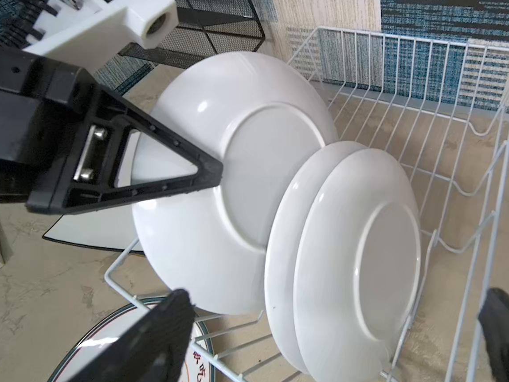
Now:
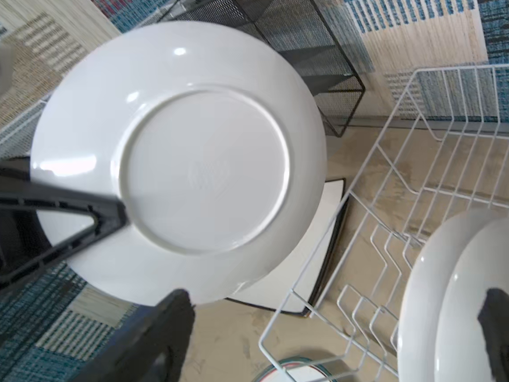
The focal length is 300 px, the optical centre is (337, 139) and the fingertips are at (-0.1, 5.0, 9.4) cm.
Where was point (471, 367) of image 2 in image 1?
[331, 258]
